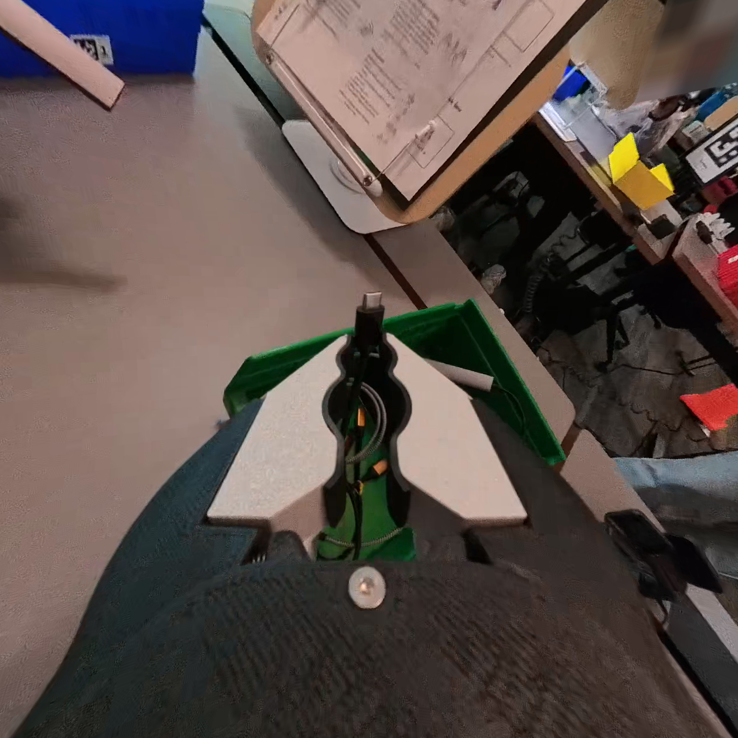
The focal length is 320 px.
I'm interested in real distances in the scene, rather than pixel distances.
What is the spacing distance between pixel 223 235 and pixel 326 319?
0.158 metres

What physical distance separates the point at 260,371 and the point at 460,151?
12.76 inches

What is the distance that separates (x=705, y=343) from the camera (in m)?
1.285

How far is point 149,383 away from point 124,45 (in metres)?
0.420

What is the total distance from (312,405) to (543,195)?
2.002 metres

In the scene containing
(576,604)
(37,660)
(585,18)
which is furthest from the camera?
(585,18)

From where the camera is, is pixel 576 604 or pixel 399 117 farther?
pixel 399 117

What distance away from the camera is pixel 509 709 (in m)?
0.039

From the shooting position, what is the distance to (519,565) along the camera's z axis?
57 millimetres

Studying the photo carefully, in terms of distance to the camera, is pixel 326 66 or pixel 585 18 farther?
pixel 326 66

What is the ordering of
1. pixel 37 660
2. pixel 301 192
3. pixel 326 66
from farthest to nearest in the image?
pixel 301 192 → pixel 326 66 → pixel 37 660

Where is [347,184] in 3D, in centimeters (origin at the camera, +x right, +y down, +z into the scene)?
(-3.7, -29.9, 51.1)

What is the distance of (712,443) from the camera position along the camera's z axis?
2.483m

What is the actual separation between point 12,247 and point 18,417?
15.8 centimetres

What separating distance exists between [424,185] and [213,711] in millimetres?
431

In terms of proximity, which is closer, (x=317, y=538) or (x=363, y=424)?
(x=317, y=538)

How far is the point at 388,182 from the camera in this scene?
38.5cm

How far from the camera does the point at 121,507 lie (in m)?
0.249

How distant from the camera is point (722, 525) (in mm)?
975

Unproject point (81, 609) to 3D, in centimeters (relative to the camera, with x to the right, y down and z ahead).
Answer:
(-19.9, 16.6, 22.0)

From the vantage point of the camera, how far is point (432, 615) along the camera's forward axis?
1.85 inches

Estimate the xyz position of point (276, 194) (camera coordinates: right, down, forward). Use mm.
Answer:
(-131, -246, 444)

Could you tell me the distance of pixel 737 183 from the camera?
9.270 feet
